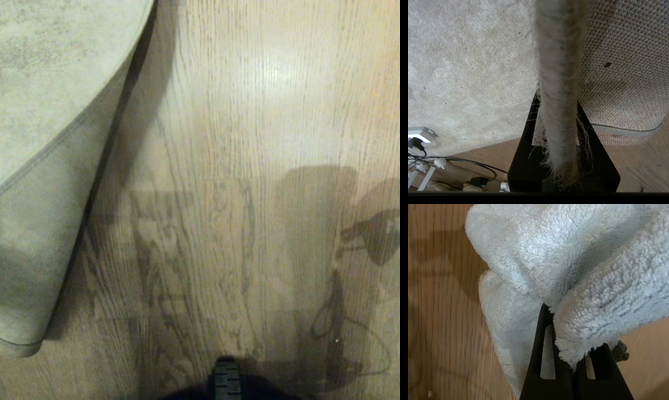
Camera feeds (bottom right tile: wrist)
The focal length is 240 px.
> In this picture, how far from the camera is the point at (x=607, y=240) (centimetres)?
10.1 centimetres
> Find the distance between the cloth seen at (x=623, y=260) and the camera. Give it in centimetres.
8.2 centimetres
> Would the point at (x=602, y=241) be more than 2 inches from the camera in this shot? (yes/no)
yes
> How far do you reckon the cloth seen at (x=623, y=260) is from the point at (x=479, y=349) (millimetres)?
346 millimetres
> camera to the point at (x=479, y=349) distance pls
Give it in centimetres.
39.1 centimetres
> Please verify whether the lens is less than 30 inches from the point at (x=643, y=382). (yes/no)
yes
